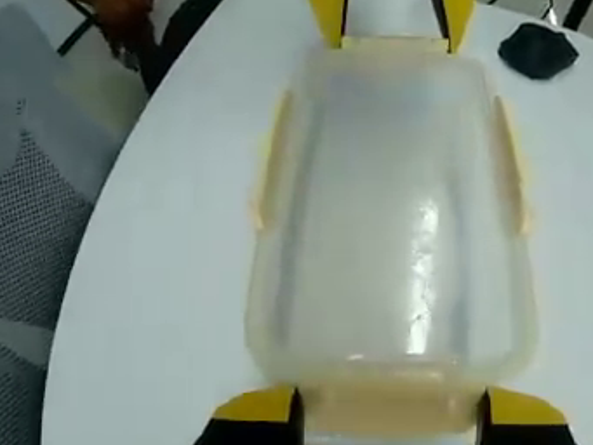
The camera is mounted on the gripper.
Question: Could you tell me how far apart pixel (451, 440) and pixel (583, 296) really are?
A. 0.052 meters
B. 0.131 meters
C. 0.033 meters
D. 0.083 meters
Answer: B

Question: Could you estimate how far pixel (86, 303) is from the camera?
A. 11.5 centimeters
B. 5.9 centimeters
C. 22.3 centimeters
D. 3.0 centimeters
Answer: C

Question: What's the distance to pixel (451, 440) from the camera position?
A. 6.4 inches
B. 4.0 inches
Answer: A

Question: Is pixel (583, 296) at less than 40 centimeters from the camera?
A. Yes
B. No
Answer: A

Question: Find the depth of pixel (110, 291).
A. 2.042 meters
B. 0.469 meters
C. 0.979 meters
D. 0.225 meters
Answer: D

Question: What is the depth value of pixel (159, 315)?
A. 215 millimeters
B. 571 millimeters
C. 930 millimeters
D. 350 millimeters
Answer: A

